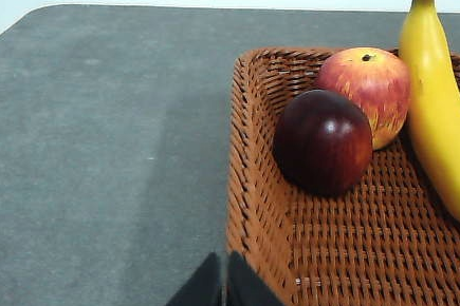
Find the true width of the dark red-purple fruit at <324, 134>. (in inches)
2.4 in or so.
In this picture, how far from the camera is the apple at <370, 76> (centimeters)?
33.4 cm or so.
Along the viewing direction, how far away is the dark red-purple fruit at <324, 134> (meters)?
The camera is 0.292 m from the dark red-purple fruit at <324, 134>.
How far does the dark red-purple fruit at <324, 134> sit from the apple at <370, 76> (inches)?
Somewhere around 2.8 in.
